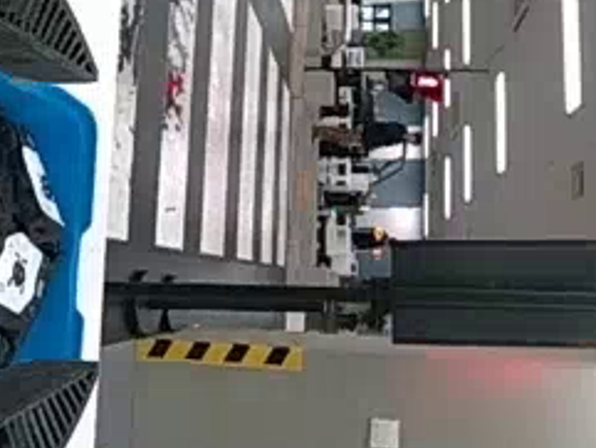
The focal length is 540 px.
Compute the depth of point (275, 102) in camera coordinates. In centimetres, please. 592 centimetres
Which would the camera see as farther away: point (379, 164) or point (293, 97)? point (379, 164)
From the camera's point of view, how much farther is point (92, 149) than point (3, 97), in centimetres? 9 centimetres
